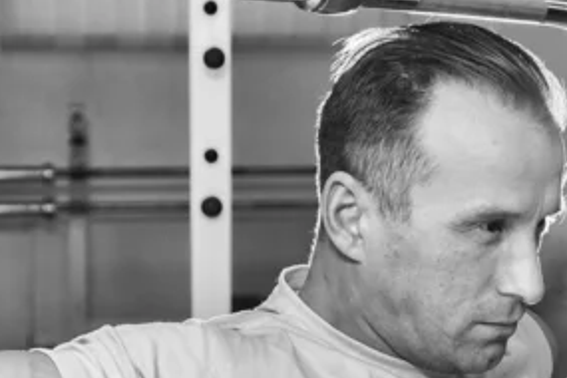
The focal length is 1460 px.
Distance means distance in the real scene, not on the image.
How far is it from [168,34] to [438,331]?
517 centimetres

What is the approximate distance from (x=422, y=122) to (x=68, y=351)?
0.95ft

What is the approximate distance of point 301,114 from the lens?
618 centimetres

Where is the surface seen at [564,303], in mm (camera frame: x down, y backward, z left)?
(104, -1335, -255)

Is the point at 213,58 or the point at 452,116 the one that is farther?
the point at 213,58

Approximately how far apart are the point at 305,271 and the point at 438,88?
0.25m

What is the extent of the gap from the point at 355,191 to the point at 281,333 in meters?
0.12

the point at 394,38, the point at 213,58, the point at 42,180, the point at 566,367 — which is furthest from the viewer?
the point at 42,180

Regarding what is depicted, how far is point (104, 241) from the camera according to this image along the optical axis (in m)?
6.08

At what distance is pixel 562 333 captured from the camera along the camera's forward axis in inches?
52.2

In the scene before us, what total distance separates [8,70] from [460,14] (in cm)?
504

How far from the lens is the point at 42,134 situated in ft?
20.0

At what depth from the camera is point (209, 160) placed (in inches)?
112

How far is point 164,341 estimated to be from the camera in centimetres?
99

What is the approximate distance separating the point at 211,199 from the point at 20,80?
11.2 feet

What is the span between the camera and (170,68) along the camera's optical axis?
20.2 feet

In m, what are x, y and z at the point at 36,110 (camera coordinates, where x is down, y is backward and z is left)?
(-0.33, -6.09, 1.03)

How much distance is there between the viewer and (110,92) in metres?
6.14

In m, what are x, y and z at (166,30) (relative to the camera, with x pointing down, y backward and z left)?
(-0.66, -6.11, 0.49)

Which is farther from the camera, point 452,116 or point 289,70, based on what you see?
point 289,70

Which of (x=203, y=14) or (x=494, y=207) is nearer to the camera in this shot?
(x=494, y=207)

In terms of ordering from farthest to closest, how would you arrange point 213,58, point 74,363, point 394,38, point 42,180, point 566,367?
point 42,180 → point 213,58 → point 566,367 → point 394,38 → point 74,363

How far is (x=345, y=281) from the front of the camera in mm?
1077
